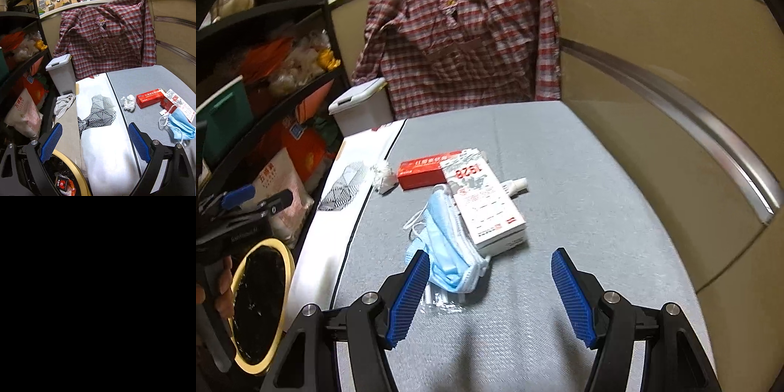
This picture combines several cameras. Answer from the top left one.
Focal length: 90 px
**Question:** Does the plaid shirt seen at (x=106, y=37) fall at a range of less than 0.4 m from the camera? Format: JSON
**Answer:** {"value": false}

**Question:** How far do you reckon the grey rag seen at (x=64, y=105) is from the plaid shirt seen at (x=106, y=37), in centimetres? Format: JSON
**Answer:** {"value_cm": 66.9}

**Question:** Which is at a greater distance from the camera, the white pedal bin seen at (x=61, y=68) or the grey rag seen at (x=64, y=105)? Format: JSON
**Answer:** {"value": "grey rag"}

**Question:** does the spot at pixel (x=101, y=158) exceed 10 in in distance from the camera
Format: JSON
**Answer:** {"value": false}

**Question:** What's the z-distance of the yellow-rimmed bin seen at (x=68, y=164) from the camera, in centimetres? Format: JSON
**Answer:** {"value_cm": 17.8}

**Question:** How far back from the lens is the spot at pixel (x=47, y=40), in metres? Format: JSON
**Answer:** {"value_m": 0.634}

